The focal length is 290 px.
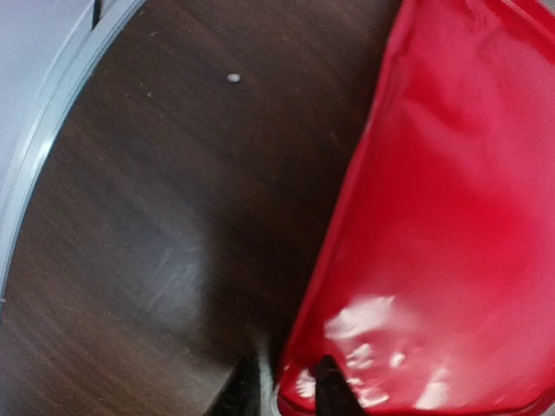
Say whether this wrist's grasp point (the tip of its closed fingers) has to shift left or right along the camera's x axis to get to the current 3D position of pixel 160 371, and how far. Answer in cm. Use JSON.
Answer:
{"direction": "left", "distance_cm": 5.0}

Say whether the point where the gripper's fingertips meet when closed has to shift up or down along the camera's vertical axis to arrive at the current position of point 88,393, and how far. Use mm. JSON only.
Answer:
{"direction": "down", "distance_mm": 31}

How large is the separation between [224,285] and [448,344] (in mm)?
90

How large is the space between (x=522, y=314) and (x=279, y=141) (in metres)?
0.128

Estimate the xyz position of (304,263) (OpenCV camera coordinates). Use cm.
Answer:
(0.6, 1.4, 8.8)

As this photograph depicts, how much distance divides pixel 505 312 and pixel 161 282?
13.6cm

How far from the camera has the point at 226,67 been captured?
2.98 inches

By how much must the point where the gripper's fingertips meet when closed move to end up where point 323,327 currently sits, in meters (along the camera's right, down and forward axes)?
(0.012, -0.016, -0.002)

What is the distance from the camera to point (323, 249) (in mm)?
87

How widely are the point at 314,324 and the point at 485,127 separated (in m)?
0.089

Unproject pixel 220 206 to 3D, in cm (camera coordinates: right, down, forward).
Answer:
(-1.9, -0.3, 8.4)

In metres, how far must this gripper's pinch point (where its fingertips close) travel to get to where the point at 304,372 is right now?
0.007

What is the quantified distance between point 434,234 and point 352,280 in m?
0.031

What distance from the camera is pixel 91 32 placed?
0.226ft

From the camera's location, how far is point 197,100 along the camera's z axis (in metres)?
0.078

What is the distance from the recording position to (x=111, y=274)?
88 mm

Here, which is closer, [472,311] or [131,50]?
[131,50]

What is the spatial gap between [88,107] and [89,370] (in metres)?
0.108

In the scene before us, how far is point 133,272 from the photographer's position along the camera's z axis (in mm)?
88

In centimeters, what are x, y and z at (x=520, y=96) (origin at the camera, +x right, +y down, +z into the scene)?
(8.7, -4.4, 7.7)

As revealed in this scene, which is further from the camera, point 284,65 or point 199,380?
point 199,380

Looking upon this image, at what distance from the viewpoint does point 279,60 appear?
0.076 m

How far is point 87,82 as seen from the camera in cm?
7.4

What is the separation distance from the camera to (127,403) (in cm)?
10.0

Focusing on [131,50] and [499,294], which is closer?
[131,50]
